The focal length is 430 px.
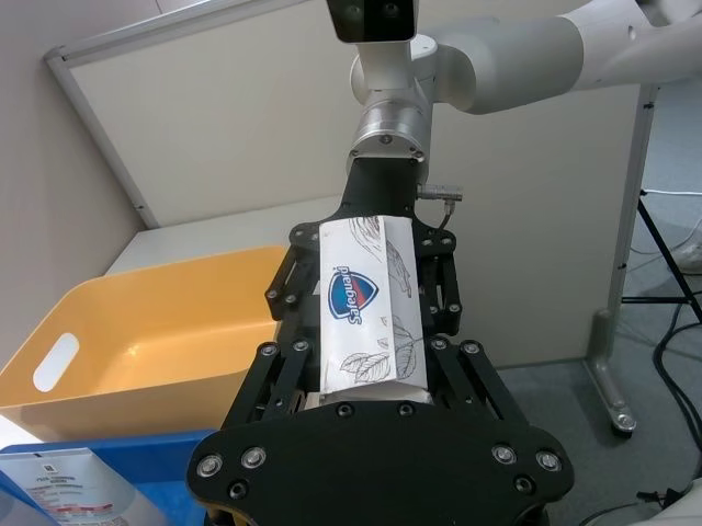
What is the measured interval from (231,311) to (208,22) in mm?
471

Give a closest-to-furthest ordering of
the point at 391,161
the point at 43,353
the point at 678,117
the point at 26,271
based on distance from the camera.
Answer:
1. the point at 391,161
2. the point at 43,353
3. the point at 26,271
4. the point at 678,117

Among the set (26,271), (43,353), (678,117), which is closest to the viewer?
(43,353)

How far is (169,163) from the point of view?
2.762ft

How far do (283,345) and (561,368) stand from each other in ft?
4.190

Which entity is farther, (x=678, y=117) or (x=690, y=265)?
(x=678, y=117)

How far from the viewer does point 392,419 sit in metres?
0.119

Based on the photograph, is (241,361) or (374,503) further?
(241,361)

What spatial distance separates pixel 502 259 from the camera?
3.135 feet

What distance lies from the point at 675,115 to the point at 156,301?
275.9 centimetres

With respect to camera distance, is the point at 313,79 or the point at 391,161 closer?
the point at 391,161

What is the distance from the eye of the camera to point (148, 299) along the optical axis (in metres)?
0.542

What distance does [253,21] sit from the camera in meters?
0.678

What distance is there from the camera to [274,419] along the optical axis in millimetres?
119

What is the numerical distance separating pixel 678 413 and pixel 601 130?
0.774 meters

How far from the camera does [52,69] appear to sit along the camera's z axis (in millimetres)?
732

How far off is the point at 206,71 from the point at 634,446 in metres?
1.240

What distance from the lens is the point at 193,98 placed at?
76.1 cm

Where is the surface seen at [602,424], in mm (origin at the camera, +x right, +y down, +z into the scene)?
(641, 407, 1083)

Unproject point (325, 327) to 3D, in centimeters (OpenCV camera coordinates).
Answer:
(-0.9, 2.2, 14.9)

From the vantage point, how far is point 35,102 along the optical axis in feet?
2.307

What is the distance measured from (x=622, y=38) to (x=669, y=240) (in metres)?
1.538

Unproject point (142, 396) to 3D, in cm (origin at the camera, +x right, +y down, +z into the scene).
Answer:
(-18.7, 11.9, 38.5)
